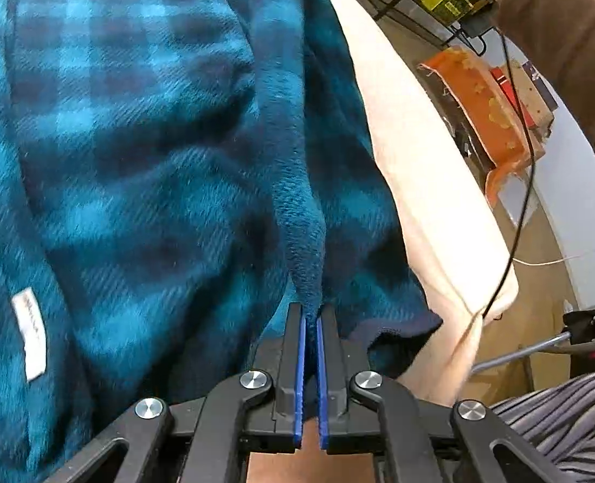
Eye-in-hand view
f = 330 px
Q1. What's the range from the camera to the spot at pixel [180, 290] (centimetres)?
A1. 13.0

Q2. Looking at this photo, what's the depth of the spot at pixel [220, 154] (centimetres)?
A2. 16.7

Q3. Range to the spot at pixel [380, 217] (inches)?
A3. 7.5

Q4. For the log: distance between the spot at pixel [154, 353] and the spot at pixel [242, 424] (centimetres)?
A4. 6.3

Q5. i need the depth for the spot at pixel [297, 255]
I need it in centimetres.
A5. 13.3

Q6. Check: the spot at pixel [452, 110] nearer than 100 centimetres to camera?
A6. No

